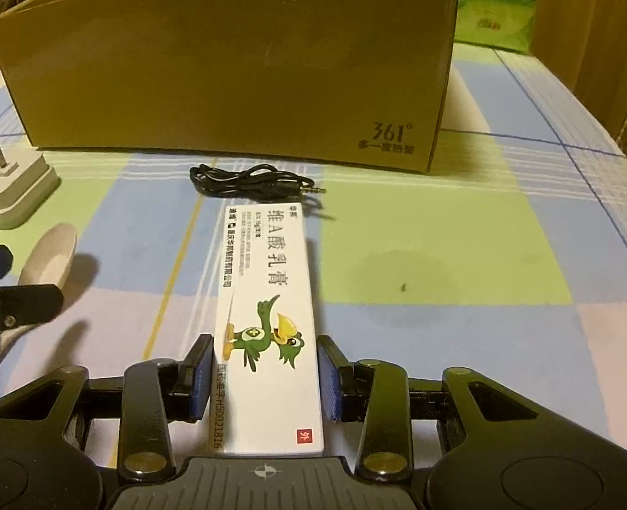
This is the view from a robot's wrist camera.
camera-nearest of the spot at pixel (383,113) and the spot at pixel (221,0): spot at pixel (221,0)
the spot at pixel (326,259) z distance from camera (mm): 216
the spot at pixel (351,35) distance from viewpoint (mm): 203
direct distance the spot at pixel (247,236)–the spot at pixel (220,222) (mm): 69
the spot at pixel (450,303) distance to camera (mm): 198
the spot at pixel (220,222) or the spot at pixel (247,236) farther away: spot at pixel (220,222)
